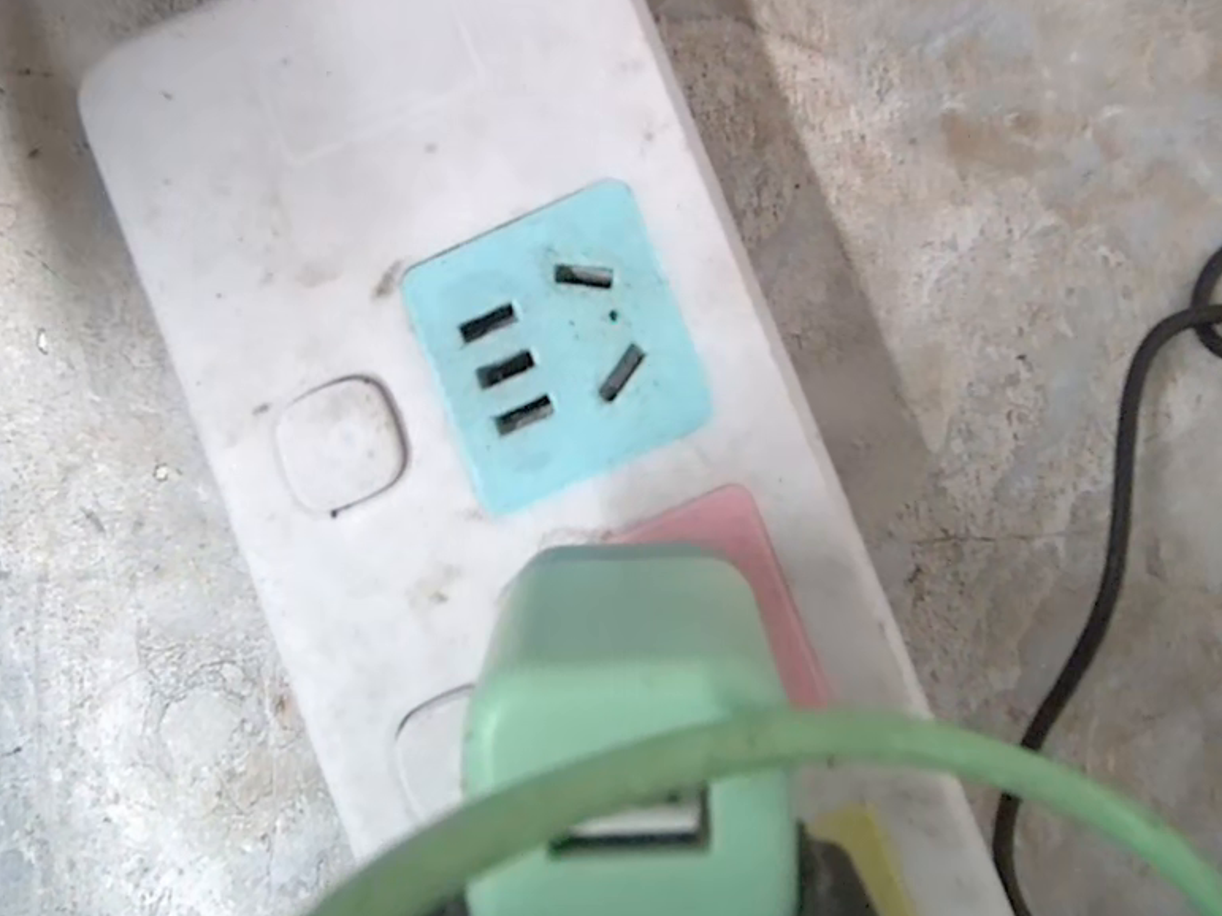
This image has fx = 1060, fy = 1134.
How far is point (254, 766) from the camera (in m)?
0.171
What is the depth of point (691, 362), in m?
0.145
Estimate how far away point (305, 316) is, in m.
0.145
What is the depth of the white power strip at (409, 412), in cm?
14.1
